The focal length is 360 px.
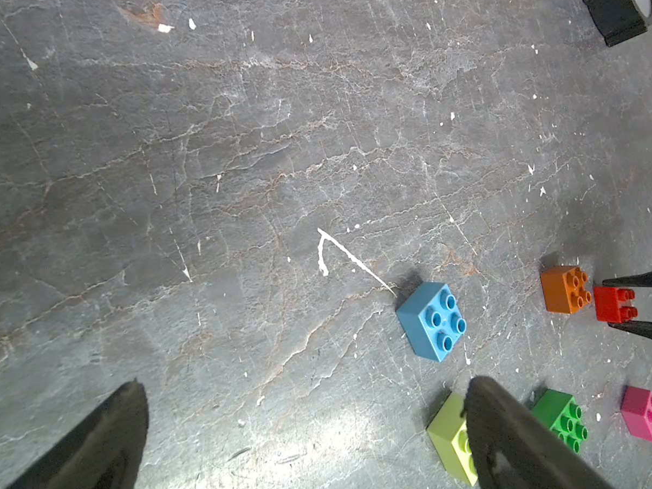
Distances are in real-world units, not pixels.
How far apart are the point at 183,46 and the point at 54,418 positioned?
158 mm

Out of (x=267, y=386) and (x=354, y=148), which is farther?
(x=354, y=148)

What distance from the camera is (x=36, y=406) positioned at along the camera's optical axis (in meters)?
0.135

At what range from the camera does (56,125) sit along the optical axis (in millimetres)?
138

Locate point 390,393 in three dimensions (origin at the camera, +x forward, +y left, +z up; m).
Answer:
(0.231, -0.037, -0.081)

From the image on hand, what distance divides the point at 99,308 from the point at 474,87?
306 millimetres

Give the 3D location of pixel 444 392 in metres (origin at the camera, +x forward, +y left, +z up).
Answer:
(0.258, -0.078, -0.089)

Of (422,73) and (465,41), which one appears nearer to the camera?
(422,73)

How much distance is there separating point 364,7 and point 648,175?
50.6cm

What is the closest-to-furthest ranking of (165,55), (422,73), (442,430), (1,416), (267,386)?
(1,416)
(165,55)
(267,386)
(442,430)
(422,73)

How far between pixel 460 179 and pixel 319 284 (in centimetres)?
14.7

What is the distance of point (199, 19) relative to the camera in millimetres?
172

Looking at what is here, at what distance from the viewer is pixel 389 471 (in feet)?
0.748

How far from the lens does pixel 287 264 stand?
196mm

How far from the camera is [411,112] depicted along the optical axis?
0.256 m

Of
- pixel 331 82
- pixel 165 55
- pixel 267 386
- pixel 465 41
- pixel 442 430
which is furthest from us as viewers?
pixel 465 41

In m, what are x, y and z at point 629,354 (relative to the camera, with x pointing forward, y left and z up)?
(0.426, -0.325, -0.108)

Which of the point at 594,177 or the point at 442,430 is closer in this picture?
the point at 442,430

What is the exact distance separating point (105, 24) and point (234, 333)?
14.6 centimetres

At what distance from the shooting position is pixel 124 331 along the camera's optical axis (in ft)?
0.497

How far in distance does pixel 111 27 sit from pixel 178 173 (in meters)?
0.068

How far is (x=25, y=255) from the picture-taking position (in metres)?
0.133

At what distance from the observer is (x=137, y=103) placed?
0.510ft
